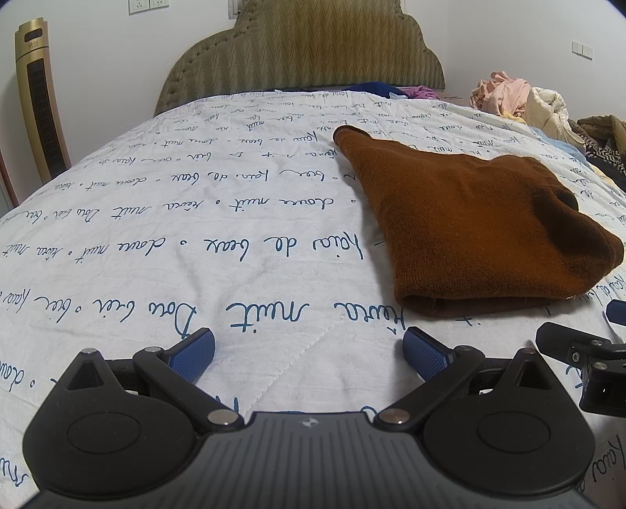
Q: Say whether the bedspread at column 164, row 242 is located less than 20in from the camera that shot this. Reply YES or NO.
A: YES.
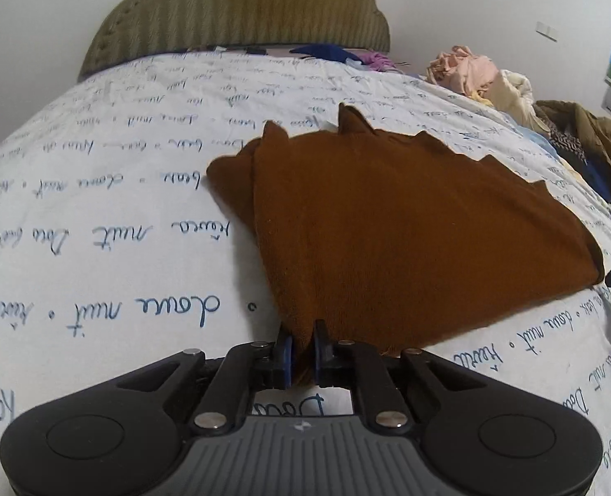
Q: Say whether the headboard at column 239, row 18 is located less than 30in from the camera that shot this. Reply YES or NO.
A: NO.
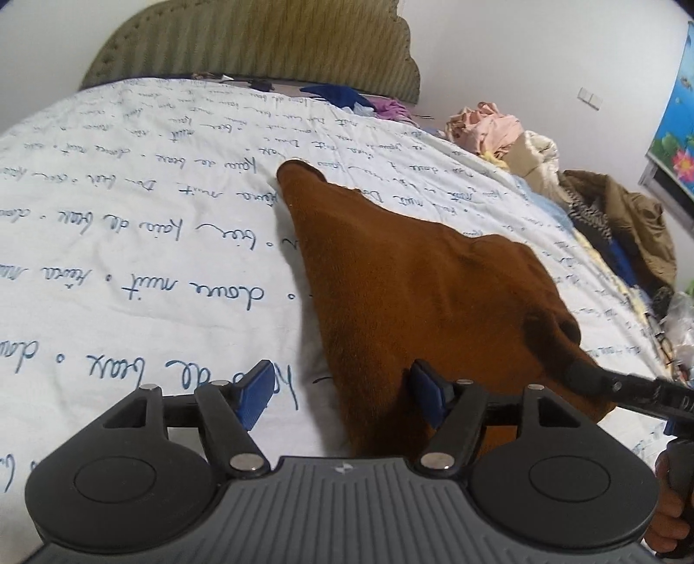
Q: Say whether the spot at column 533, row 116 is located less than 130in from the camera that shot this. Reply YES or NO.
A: YES.
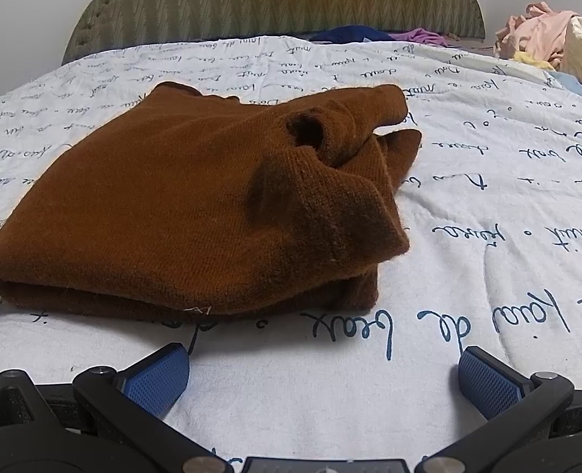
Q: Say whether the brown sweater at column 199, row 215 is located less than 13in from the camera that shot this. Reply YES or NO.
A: YES.
